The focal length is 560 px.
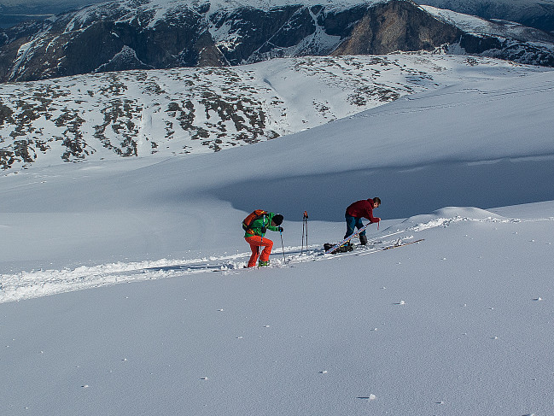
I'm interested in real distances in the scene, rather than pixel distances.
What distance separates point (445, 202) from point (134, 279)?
516 inches

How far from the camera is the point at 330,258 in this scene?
11.6 metres

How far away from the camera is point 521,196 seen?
1924cm

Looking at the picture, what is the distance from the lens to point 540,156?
21.1 m

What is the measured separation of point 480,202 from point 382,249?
981 centimetres

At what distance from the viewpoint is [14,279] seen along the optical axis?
11.6 m

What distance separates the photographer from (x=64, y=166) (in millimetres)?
50120

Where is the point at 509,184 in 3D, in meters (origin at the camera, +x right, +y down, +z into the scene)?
(8.46, -0.84, 20.23)

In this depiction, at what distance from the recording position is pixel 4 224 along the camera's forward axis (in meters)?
20.1

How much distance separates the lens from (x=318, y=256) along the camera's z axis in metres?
12.4

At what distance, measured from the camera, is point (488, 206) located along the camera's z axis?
19256 millimetres

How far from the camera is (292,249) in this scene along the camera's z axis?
14660 millimetres

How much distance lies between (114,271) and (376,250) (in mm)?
5659

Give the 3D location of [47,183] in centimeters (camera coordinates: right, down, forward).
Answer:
(-1541, -167, 3852)

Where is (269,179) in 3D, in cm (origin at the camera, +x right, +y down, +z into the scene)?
(-34, -135, 2705)

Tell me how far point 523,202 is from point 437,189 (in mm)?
3545

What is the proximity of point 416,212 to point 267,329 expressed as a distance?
14.8 metres

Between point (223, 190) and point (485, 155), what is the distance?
1191 centimetres
